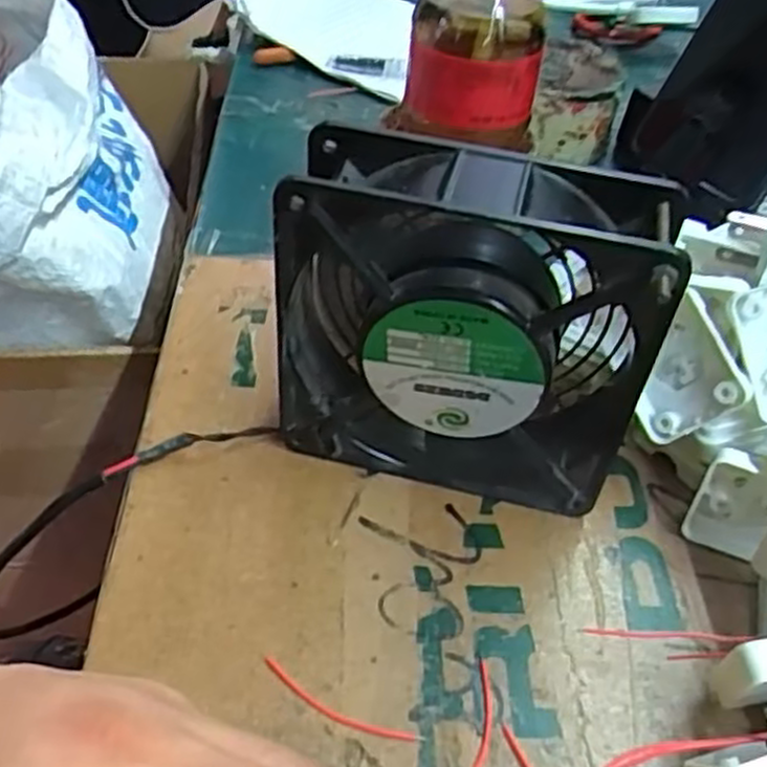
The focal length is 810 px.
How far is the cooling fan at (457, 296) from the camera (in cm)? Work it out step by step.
Opposite edges: (272, 197), (691, 273)
Physical size ≈ 14.7 cm
Apparent size = √((691 - 272)² + (273 - 197)²) = 426 px
Depth = focal length × physical size / apparent size = 810 × 14.7 / 426 = 28.0 cm
